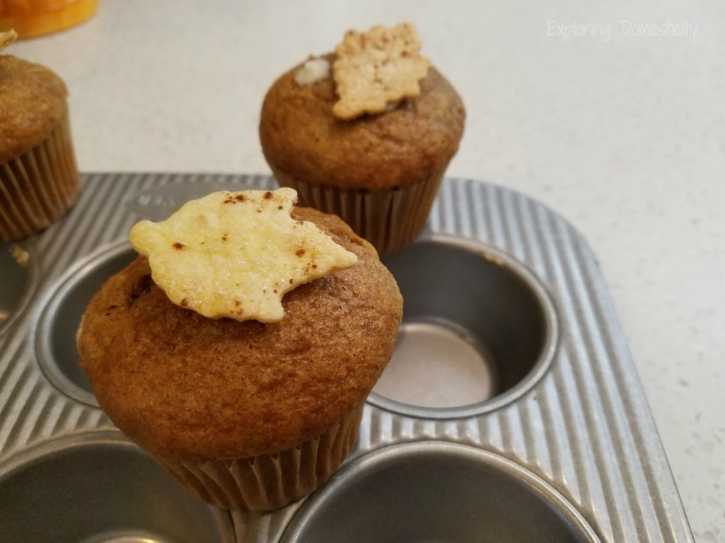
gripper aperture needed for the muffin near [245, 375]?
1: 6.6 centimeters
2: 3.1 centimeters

1

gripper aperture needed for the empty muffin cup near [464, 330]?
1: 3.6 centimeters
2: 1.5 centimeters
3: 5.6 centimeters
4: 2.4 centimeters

3

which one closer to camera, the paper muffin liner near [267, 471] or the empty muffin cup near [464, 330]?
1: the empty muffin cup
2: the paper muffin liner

2

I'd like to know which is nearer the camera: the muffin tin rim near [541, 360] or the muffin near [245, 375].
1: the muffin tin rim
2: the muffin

2

